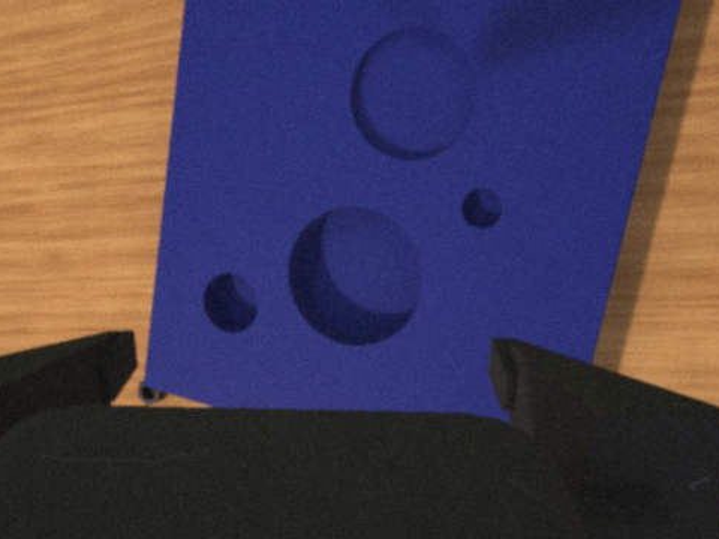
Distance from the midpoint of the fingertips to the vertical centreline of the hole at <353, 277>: 16 millimetres
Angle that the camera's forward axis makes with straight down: 19°
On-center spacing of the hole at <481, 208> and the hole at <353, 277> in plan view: 47 millimetres
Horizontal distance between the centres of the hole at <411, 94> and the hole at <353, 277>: 60 millimetres
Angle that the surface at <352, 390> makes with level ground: 0°
